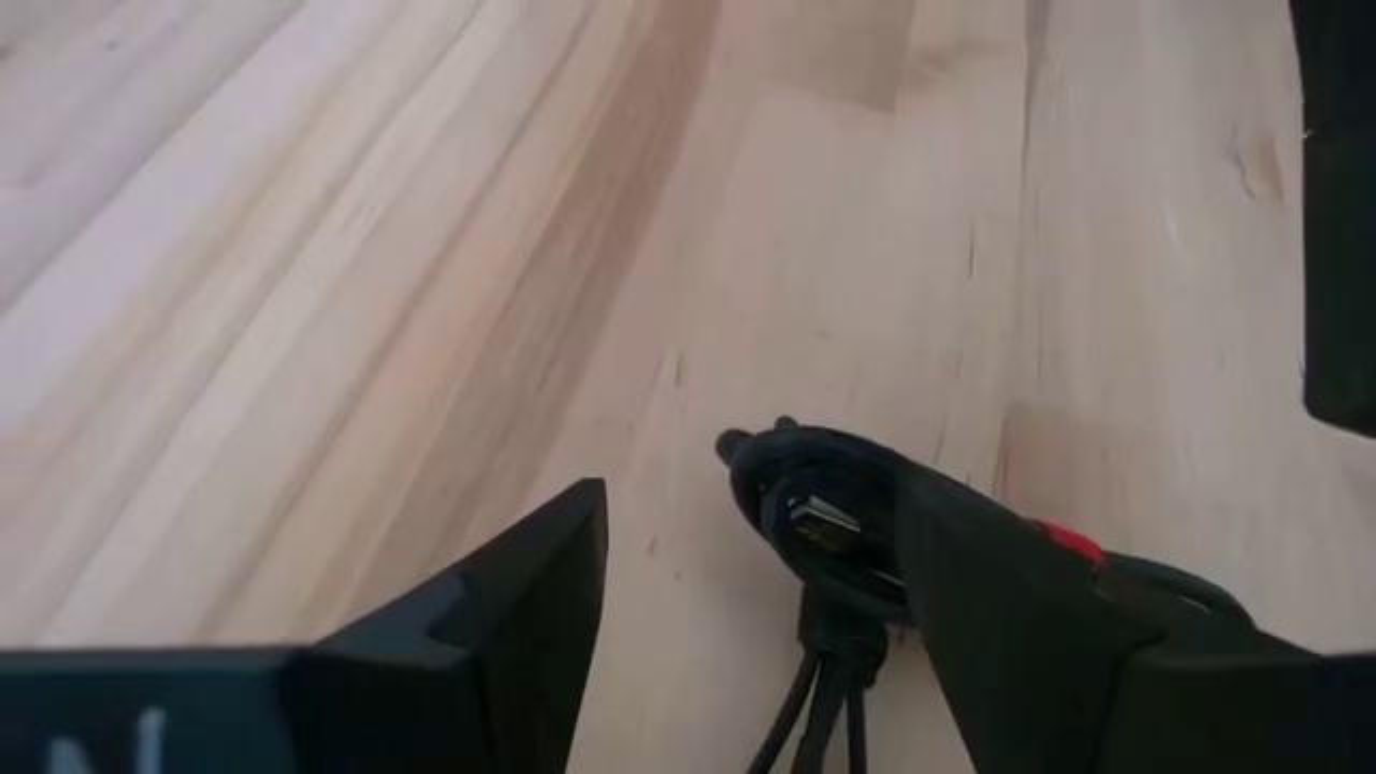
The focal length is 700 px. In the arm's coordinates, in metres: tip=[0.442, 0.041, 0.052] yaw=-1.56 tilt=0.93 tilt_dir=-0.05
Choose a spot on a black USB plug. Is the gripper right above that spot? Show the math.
Black USB plug: at (813, 517)
Where the gripper would land: (717, 613)
Error right in the image: about 0.013 m
Error up in the image: about 0.007 m
Image right, in the arm's axes = (cos(yaw), sin(yaw)) = (cos(-1.56), sin(-1.56)) = (0.011, -1.000)
Image up, in the arm's axes = (-sin(yaw), cos(yaw)) = (1.000, 0.011)
Move = error right * image right + error up * image up = 0.013 * (0.011, -1.000) + 0.007 * (1.000, 0.011) = (0.007, -0.013) m
Target = tip + move = (0.442, 0.041) + (0.007, -0.013) = (0.449, 0.028) m
Distance to move = sqrt(0.007^2 + (-0.013)^2) = 0.015 m
Lined up (within 0.02 m)? 0.015 < 0.02, so yes
